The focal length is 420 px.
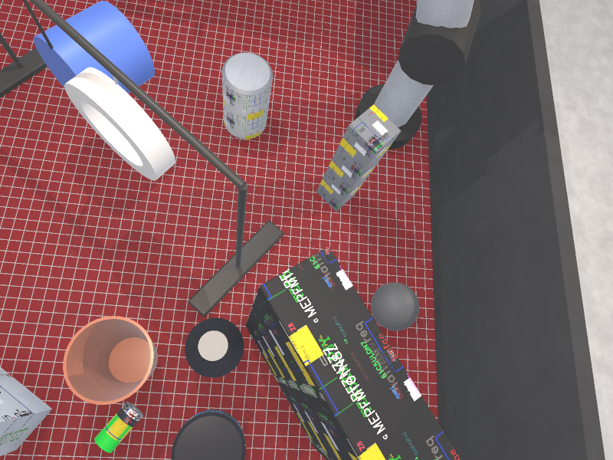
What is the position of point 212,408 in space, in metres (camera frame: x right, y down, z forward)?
(-0.119, 0.226, 0.538)

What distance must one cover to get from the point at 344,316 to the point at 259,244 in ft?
1.078

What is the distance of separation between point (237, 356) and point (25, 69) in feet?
1.713

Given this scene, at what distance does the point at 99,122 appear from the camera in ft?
1.381

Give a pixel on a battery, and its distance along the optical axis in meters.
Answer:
(118, 427), 0.492 meters

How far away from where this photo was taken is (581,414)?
438 millimetres

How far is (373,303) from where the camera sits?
1.882ft

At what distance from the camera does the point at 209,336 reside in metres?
0.436

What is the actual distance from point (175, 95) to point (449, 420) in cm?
68.0

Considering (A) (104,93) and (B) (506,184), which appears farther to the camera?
(B) (506,184)

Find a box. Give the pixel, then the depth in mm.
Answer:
[357, 156], 499 mm

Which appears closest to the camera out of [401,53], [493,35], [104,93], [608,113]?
[104,93]

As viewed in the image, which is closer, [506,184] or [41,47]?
[41,47]

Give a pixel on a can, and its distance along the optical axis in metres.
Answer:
[246,94], 0.545 metres

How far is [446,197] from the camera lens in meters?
0.788

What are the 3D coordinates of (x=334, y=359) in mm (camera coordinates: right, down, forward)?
(18, 84, 276)

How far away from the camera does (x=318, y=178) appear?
0.658m

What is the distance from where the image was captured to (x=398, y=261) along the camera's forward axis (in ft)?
2.097

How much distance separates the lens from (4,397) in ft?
1.467

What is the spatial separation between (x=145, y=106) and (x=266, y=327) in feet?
1.455
